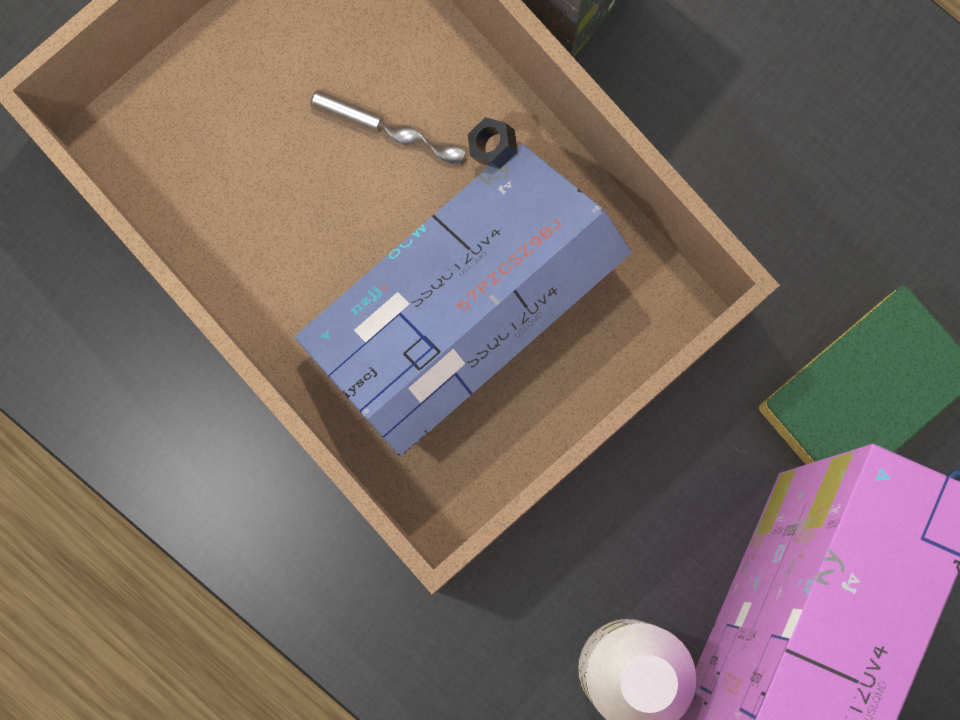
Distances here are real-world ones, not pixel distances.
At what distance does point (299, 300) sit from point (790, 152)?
31.9cm

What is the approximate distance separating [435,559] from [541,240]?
0.693ft

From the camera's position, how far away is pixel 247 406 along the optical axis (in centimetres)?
126.6

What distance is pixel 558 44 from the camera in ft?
3.83

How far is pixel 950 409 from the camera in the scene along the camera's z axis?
1265 mm

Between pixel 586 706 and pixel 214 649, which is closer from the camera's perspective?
pixel 586 706

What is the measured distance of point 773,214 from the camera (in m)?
1.28

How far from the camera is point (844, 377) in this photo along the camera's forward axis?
1227 mm

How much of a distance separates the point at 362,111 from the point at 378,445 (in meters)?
0.21

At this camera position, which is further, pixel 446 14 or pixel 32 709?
pixel 32 709

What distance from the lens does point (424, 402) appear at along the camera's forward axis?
3.879ft

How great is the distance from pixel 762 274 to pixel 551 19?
209 mm

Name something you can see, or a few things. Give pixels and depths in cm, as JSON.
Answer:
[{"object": "sponge", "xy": [870, 383], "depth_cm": 122.6}, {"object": "box", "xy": [463, 296], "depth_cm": 119.0}]

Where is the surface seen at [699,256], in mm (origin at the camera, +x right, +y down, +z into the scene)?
(131, -62, 1228)

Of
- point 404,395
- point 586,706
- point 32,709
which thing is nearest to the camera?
point 404,395

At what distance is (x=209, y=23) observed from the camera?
1287mm

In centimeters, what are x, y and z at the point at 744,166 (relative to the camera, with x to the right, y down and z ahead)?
(16.5, -12.1, 128.0)

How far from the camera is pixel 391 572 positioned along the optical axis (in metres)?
1.26
